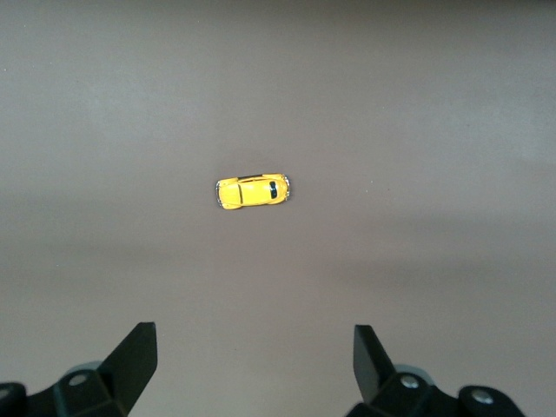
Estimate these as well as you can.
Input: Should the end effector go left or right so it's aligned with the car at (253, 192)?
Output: left
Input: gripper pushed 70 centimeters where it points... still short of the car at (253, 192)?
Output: no
